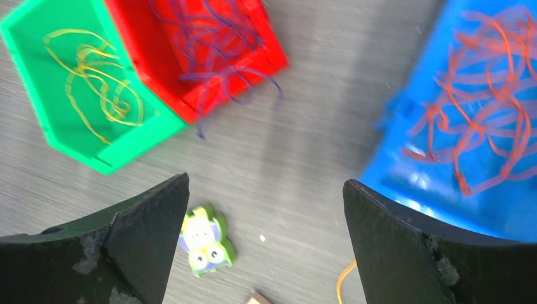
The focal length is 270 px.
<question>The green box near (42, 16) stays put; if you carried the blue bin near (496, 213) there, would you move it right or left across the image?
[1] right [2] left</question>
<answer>2</answer>
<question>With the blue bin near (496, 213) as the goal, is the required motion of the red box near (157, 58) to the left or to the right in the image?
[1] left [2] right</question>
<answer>2</answer>
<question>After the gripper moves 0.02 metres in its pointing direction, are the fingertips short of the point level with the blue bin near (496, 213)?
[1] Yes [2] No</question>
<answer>1</answer>
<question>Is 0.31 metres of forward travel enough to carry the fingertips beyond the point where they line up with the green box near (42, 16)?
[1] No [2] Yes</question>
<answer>2</answer>
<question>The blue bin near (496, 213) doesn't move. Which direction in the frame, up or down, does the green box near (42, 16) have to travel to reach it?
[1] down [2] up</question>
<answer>1</answer>
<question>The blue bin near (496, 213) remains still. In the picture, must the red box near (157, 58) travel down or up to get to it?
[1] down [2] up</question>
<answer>1</answer>
